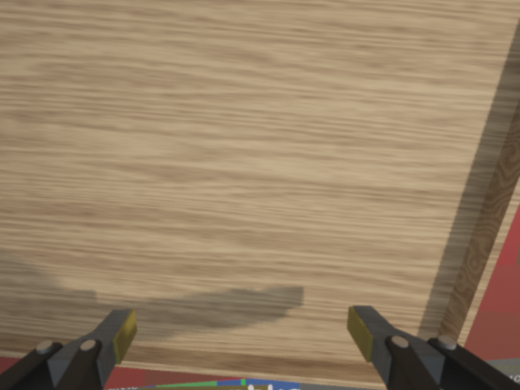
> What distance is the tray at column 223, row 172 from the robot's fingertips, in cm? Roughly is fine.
6
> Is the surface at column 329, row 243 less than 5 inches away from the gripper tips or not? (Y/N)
Y
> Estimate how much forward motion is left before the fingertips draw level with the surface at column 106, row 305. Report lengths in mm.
23
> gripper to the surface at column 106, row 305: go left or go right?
left
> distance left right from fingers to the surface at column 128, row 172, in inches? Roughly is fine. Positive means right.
-2
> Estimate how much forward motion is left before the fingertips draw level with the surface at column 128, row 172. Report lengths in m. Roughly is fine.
0.02
